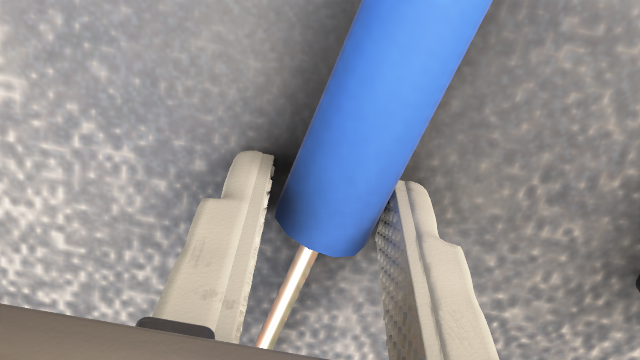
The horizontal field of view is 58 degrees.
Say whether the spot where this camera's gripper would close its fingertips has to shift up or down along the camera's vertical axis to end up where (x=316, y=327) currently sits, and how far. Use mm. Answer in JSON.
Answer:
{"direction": "down", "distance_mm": 43}

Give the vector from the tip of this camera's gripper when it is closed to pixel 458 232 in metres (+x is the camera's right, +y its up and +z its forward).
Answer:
(0.039, -0.011, 0.005)

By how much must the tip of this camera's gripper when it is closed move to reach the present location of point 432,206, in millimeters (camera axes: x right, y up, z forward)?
(30, -3, 1)

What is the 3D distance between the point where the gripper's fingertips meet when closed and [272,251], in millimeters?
25

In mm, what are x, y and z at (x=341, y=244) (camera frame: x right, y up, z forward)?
(5, -16, 142)

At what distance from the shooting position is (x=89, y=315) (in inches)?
7.39

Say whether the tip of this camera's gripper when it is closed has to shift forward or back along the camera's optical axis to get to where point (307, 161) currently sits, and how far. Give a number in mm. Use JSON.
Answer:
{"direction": "back", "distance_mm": 27}

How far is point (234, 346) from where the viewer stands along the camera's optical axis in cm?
7.6

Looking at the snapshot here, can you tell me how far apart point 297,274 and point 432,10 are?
0.079 metres

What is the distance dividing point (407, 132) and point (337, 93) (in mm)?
18

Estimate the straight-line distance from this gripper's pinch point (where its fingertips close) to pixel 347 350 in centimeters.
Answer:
5.9

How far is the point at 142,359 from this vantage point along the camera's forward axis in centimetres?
7.1

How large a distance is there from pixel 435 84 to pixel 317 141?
3.0 cm

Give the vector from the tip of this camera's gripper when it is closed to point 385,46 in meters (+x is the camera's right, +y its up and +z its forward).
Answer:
(0.012, 0.033, -0.045)

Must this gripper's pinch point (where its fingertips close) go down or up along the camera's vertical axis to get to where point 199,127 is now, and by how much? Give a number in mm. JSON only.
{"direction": "up", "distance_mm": 19}

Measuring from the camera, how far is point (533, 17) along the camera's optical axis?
0.140 metres

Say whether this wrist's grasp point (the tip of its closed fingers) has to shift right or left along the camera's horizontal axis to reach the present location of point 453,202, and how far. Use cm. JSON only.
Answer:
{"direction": "right", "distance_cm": 3.6}

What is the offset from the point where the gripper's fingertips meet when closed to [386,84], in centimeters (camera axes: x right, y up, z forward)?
(1.2, 2.5, -4.2)

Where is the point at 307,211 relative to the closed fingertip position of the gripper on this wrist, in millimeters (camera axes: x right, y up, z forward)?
(-5, -3, -25)

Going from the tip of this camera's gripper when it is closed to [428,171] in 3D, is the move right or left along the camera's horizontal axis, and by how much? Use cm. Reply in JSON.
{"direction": "right", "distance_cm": 2.8}
